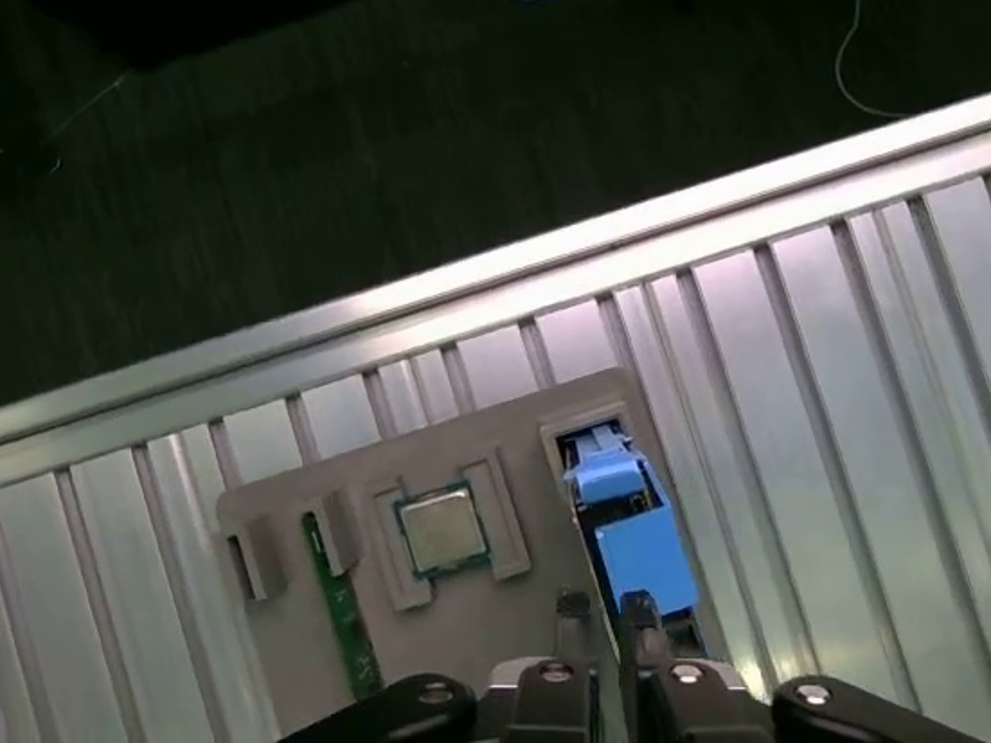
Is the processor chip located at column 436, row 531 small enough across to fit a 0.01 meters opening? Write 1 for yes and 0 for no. 0
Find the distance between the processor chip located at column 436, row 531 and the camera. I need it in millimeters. 317 millimeters
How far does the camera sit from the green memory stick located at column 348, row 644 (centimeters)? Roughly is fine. 31 centimeters
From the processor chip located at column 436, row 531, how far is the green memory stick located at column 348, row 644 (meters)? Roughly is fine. 0.06 meters
